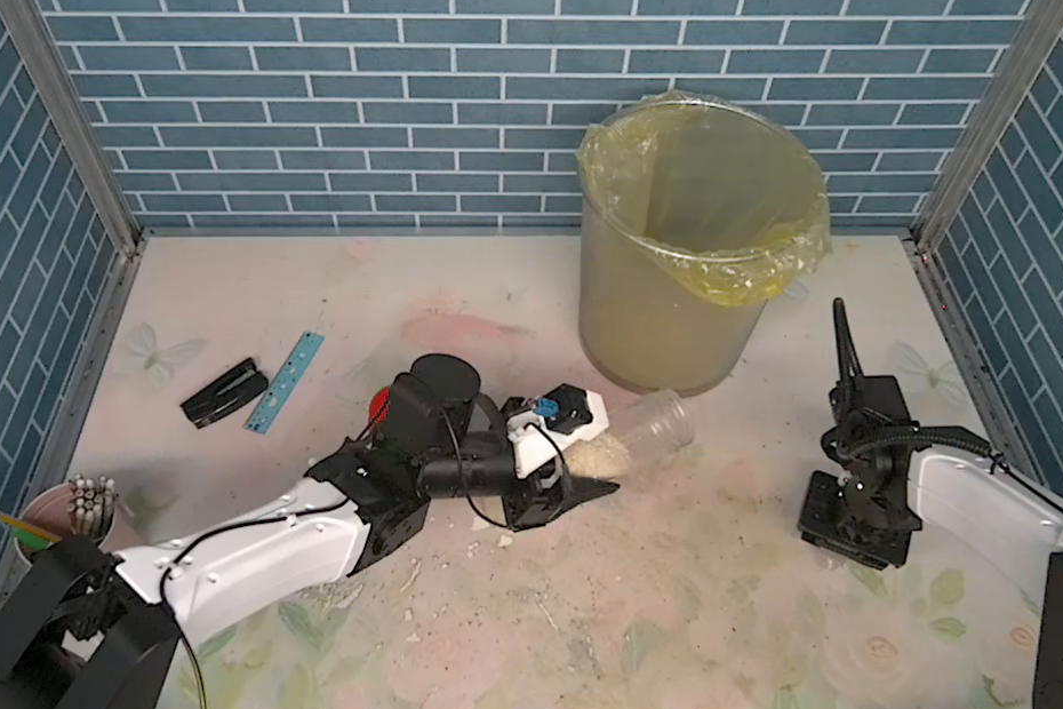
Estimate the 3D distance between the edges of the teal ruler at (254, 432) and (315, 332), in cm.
15.5
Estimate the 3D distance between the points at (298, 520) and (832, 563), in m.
0.628
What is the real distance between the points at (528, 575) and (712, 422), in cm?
30.4
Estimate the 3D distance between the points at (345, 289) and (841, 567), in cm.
70.7
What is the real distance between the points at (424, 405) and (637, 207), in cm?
44.0
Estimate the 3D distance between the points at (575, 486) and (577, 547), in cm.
24.8
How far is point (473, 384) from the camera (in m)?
0.660
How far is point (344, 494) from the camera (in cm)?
61.7
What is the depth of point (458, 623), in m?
0.876
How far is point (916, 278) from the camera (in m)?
1.200
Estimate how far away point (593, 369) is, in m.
1.087
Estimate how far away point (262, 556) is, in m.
0.528
